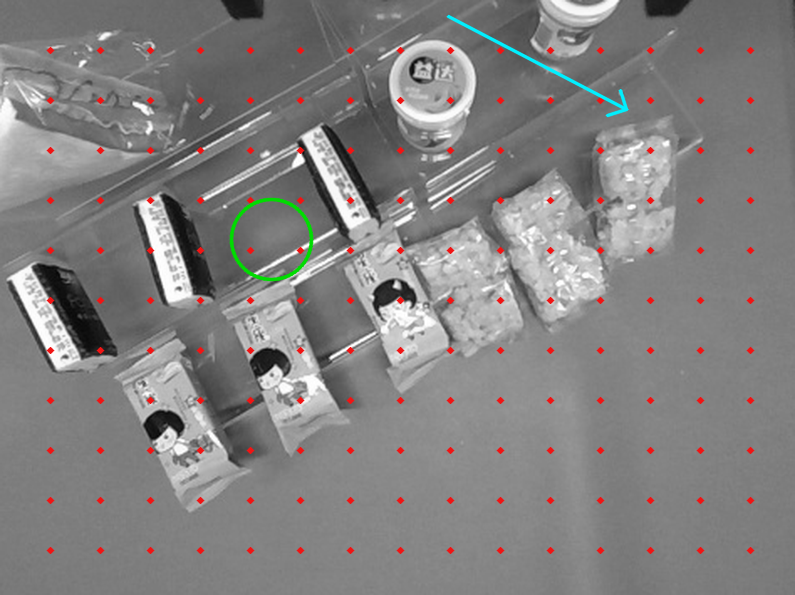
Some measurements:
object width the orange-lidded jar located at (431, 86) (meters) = 0.053
